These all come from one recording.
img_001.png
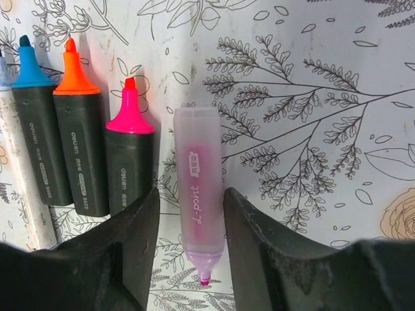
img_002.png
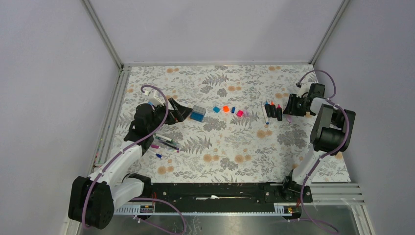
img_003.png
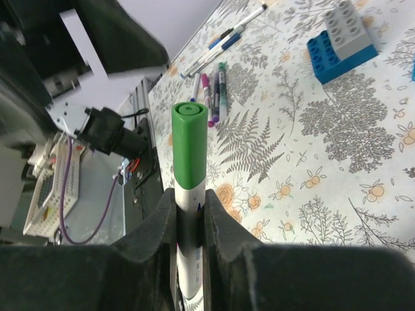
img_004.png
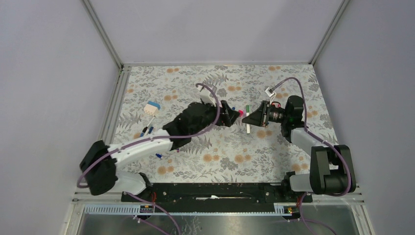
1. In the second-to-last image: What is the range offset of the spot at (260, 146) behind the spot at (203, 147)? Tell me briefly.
Approximately 28.8 cm.
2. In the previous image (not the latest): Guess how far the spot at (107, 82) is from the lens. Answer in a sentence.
The depth is 84.1 cm.
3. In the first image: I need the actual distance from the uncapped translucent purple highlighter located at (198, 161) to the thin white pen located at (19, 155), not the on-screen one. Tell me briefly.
Approximately 11.4 cm.
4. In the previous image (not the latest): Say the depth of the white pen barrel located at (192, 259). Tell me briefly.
Approximately 12.7 cm.
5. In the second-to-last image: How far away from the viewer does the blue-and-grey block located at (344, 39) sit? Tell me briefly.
Close to 30.5 cm.
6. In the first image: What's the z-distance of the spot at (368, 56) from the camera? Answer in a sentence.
It's roughly 12.2 cm from the lens.
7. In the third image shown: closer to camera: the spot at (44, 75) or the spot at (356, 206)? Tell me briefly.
The spot at (44, 75), it seems.
